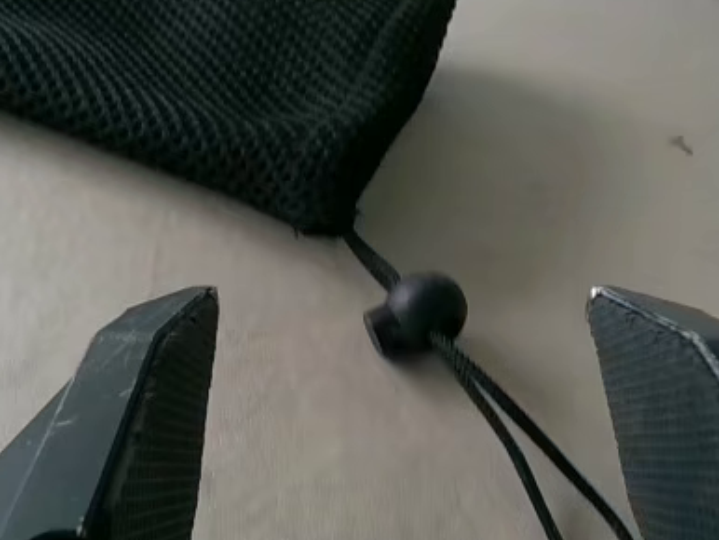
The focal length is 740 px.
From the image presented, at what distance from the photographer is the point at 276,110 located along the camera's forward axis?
0.18 metres

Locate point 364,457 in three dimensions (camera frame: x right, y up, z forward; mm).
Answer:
(1, -35, 138)

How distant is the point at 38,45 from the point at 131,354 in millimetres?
147

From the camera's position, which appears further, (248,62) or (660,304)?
(248,62)

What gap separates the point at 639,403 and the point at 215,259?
0.10m

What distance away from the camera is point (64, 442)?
0.07 metres

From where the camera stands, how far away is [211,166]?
174 mm

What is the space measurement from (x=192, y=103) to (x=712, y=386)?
0.14 m

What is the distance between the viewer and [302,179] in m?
0.17

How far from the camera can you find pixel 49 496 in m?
0.06

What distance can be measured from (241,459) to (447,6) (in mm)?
143

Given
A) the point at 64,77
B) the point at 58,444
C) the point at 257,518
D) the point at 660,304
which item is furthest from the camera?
the point at 64,77

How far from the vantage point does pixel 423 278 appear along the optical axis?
151mm

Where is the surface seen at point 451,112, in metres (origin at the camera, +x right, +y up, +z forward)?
(0.027, 0.046, 0.217)

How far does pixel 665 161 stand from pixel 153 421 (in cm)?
18.2

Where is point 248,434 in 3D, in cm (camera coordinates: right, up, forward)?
(-2.1, -3.1, 13.8)

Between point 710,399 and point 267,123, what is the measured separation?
0.13 meters

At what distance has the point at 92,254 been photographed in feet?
0.54

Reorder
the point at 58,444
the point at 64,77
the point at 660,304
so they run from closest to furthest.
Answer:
1. the point at 58,444
2. the point at 660,304
3. the point at 64,77

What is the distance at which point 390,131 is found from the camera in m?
0.18

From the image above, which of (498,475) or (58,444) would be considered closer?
(58,444)

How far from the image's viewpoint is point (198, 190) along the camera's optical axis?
0.18 metres
